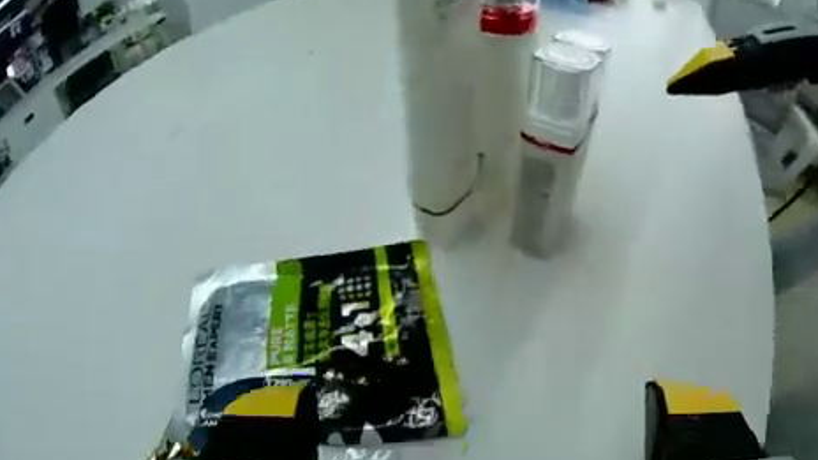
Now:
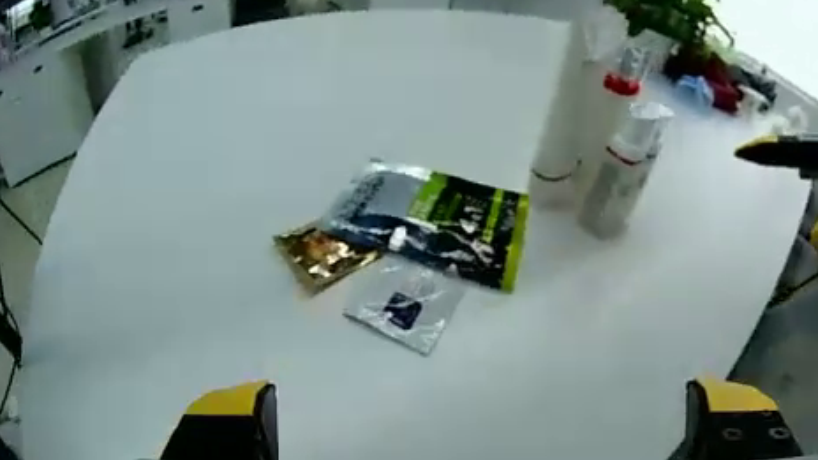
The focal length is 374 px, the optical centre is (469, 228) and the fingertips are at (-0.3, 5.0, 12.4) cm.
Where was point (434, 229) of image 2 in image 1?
[313, 374]
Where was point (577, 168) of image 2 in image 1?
[480, 168]
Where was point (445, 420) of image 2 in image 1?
out of view
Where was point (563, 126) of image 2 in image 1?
[437, 118]
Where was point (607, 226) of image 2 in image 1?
[551, 241]
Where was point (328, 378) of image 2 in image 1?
out of view
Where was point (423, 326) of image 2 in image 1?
out of view
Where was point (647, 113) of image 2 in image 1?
[572, 59]
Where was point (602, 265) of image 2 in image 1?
[562, 303]
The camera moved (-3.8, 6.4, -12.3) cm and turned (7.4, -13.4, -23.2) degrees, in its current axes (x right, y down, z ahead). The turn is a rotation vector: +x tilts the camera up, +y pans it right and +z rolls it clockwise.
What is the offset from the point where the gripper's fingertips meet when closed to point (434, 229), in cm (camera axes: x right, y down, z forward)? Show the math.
Match in image 1: (313, 374)
Lens distortion: noticeable, but triangulation still works here
With the camera's turn undone = (313, 374) rotated by (-7.4, 13.4, 23.2) degrees = (350, 361)
Disparity in y = 361 − 229 = 132 px
Pixels from centre = 361 − 228 = 133 px
Depth = (focal length × move down − pixels from centre × move ahead) ÷ disparity = (374 × 6.4 − 133 × (-12.3)) ÷ 132 = (2393.6 − (-1635.9)) ÷ 132 = 4029.5 ÷ 132 = 30.5 cm
Right of the camera = (x − centre x) × depth ÷ focal length = (434 − 469) × 30.5 ÷ 374 = -2.9 cm
Down from the camera = (y − centre y) × depth ÷ focal length = (229 − 228) × 30.5 ÷ 374 = 0.1 cm
Offset = (right, down, depth) − fingertips = (-2.9, 0.1, 30.5) − (-0.3, 5.0, 12.4) = (-2.6, -4.9, 18.1) cm
Between the fingers? no
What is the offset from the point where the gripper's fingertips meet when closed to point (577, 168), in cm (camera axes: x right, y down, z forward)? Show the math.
Match in image 1: (480, 168)
Lens distortion: small
With the camera's turn undone = (480, 168) rotated by (-7.4, 13.4, 23.2) degrees = (581, 242)
Disparity in y = 242 − 168 = 74 px
Pixels from centre = 242 − 228 = 14 px
Depth = (focal length × move down − pixels from centre × move ahead) ÷ disparity = (374 × 6.4 − 14 × (-12.3)) ÷ 74 = (2393.6 − (-172.2)) ÷ 74 = 2565.8 ÷ 74 = 34.7 cm
Right of the camera ≈ 10.3 cm
Down from the camera ≈ -5.8 cm
Offset = (right, down, depth) − fingertips = (10.3, -5.8, 34.7) − (-0.3, 5.0, 12.4) = (10.6, -10.8, 22.3) cm
Between the fingers? no
